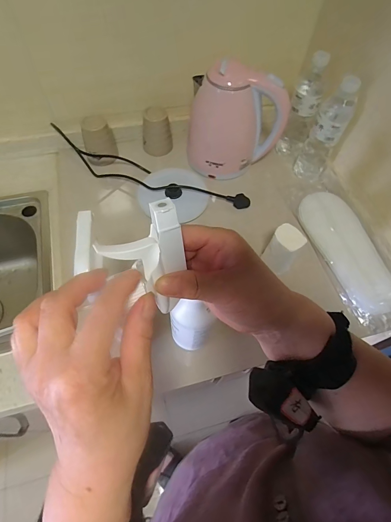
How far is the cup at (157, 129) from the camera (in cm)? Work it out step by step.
Opposite edges: (156, 106), (159, 156)
Actual size ≈ 11.9 cm
Apparent size = √((159 − 156)² + (156 − 106)²) = 50 px
Focal length ≈ 300 px
Distance = focal length × actual size / apparent size = 300 × 11.9 / 50 = 71.4 cm
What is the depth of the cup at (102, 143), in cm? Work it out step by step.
Opposite edges: (93, 115), (105, 166)
Actual size ≈ 11.9 cm
Apparent size = √((105 − 93)² + (166 − 115)²) = 52 px
Distance = focal length × actual size / apparent size = 300 × 11.9 / 52 = 68.7 cm
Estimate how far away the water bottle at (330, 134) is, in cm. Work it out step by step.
Opposite edges: (356, 76), (300, 178)
Actual size ≈ 24.2 cm
Apparent size = √((356 − 300)² + (178 − 76)²) = 116 px
Distance = focal length × actual size / apparent size = 300 × 24.2 / 116 = 62.6 cm
